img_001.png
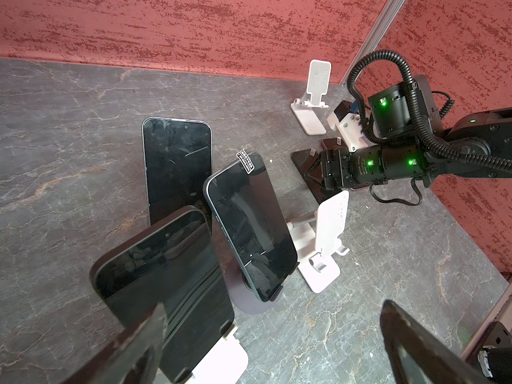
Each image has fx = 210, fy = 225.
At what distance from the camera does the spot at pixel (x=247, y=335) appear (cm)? approx. 27.6cm
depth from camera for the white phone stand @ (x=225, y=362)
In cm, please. approx. 25.4cm
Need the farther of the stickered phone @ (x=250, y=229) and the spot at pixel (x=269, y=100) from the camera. the spot at pixel (x=269, y=100)
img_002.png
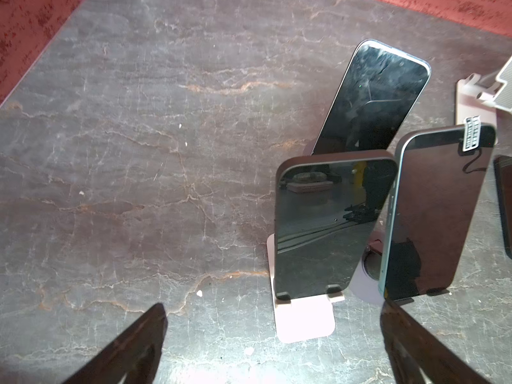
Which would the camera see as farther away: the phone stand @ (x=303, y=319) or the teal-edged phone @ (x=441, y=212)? the phone stand
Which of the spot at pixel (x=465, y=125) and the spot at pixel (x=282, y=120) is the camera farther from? the spot at pixel (x=282, y=120)
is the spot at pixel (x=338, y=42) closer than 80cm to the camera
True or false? true
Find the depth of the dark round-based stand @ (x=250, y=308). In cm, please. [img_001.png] approx. 29.4cm
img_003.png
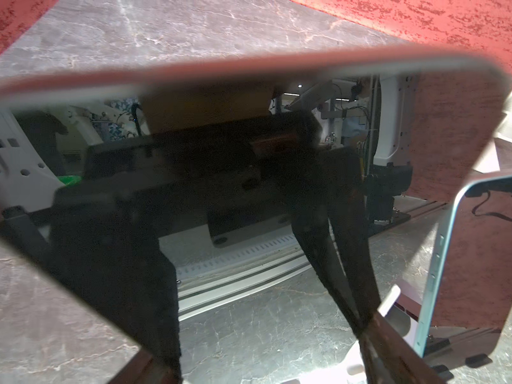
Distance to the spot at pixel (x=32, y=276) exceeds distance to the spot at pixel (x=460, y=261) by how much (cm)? approx. 9.9cm
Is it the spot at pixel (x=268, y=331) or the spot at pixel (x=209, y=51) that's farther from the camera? the spot at pixel (x=209, y=51)
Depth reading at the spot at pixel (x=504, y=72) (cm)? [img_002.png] approx. 26.4cm
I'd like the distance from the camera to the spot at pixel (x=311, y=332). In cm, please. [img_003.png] approx. 21.4cm
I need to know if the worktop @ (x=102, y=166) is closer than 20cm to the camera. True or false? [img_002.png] false
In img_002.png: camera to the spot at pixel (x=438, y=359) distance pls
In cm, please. approx. 6.0cm
